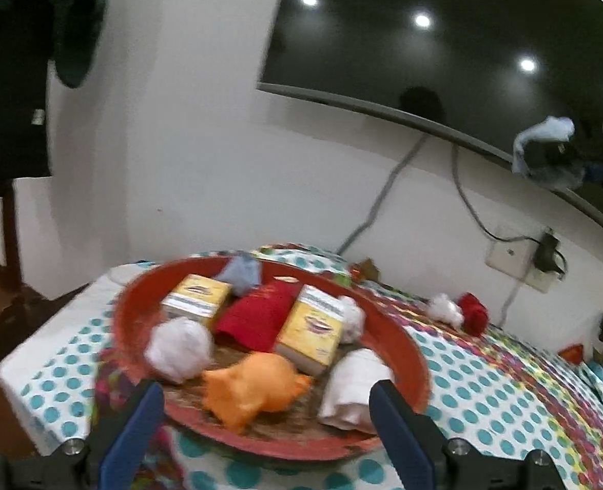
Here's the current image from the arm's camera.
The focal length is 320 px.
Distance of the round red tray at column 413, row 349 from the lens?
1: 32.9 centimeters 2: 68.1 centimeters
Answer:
1
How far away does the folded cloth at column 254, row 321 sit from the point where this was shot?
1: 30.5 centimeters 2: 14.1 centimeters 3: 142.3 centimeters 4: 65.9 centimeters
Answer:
1
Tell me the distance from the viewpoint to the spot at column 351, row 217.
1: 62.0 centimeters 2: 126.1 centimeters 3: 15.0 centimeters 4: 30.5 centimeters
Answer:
1
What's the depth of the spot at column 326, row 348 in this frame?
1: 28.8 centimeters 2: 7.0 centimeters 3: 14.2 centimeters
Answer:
1
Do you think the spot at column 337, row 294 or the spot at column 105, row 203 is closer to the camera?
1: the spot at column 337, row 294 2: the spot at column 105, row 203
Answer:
1
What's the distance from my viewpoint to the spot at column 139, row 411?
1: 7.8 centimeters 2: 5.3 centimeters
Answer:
1
